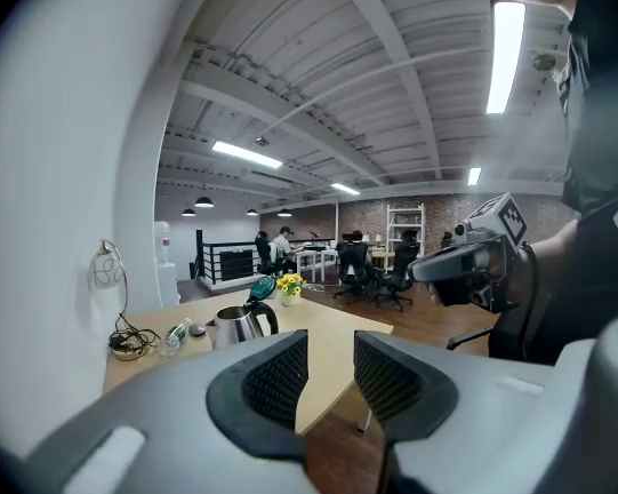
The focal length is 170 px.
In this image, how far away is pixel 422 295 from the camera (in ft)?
9.367

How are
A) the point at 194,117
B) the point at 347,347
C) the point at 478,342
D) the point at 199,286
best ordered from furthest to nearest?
the point at 199,286
the point at 194,117
the point at 478,342
the point at 347,347

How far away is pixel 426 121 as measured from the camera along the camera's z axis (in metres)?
1.667

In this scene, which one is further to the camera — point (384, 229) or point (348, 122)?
point (384, 229)

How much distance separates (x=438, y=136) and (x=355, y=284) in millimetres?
3020

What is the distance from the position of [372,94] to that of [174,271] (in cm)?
320.2

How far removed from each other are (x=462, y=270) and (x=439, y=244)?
5190 mm

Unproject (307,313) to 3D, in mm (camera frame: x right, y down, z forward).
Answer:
(-10, 346, 857)

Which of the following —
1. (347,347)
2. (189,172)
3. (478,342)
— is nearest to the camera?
(347,347)

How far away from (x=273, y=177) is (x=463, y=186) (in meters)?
5.278

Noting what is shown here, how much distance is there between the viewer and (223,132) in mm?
2624

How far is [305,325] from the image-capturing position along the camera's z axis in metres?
0.749

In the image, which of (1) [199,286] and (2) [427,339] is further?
(1) [199,286]

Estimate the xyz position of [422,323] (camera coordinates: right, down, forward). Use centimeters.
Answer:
(150.4, 102.9, 190.7)

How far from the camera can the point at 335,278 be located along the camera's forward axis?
14.222 ft

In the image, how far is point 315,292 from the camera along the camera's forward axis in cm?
335.5

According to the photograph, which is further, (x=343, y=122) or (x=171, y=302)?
(x=343, y=122)

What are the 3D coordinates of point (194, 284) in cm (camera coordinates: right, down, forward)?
(-284.5, 89.7, 387.6)

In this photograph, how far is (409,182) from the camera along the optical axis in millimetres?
4413

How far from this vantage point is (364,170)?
3639mm

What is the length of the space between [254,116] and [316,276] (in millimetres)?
3771

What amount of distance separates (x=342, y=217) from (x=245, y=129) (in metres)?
4.037

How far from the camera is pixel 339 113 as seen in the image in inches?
87.11
